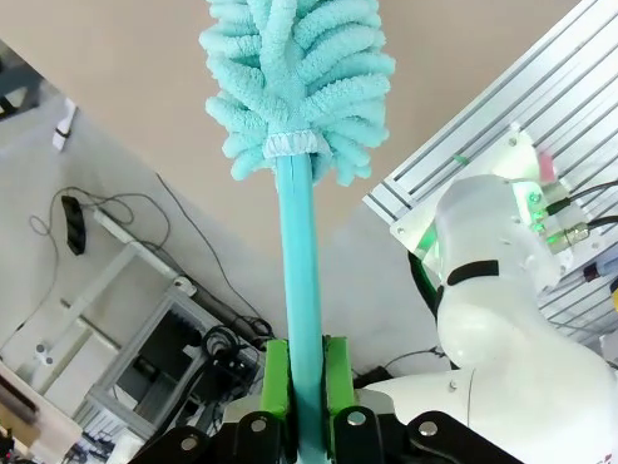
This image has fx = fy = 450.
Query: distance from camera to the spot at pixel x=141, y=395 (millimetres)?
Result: ~2180 mm
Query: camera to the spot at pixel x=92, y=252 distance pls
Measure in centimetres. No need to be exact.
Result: ~217 cm
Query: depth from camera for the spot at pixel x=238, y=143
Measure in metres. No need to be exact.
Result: ~0.13 m
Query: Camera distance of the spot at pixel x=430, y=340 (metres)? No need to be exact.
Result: ~1.79 m
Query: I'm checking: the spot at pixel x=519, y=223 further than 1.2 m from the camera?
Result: no
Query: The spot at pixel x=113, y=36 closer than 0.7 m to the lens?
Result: yes
